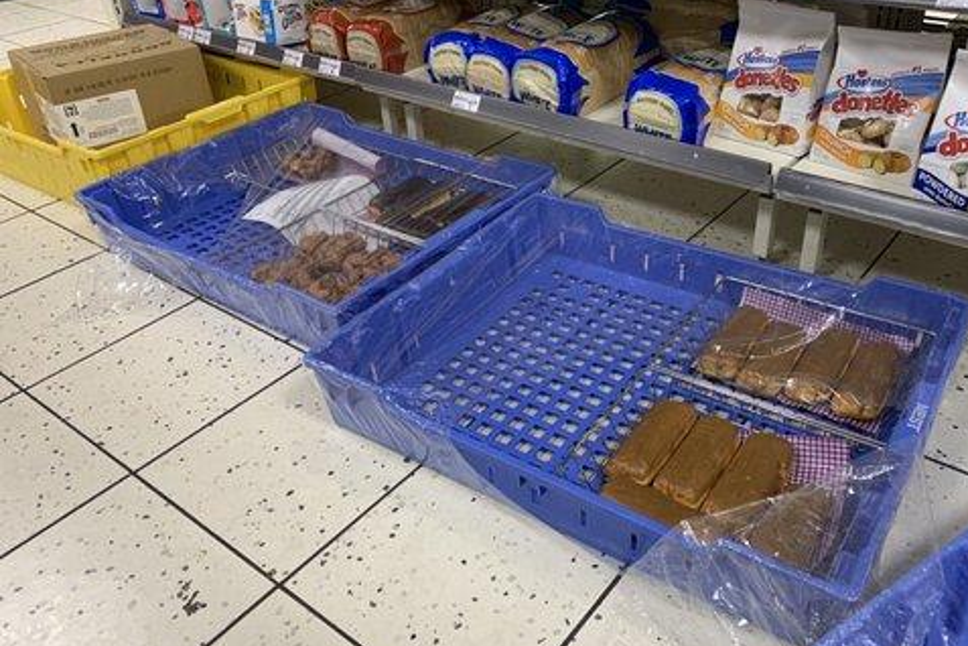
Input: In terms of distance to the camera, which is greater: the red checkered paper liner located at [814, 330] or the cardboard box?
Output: cardboard box
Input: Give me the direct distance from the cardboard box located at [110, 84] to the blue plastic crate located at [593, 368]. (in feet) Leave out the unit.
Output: 3.4
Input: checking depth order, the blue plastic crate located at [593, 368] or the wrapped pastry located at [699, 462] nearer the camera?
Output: wrapped pastry
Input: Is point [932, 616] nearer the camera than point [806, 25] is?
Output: Yes.
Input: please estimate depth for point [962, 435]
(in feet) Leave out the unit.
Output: 4.4
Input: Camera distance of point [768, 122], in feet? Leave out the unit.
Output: 5.0
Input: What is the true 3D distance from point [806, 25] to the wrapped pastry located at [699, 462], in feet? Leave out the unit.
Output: 2.0
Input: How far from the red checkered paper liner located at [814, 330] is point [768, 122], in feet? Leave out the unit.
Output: 1.0
